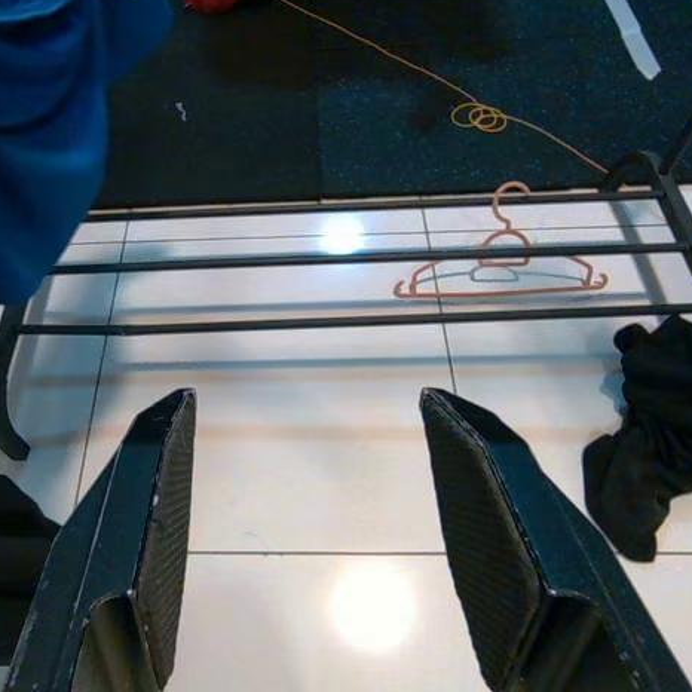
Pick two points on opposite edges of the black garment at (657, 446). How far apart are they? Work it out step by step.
True size ≈ 26.5 cm
Edges: (657, 328), (657, 526)
Apparent size = 526 - 328 = 198 px
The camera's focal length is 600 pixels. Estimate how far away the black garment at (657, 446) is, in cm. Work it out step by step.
Distance = focal length * true size / apparent size = 600 * 26.5 / 198 = 80.3 cm
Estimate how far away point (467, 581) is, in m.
0.088
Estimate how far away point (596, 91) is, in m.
1.230
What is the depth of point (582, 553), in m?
0.071
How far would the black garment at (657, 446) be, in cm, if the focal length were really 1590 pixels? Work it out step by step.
Distance = focal length * true size / apparent size = 1590 * 26.5 / 198 = 212.8 cm
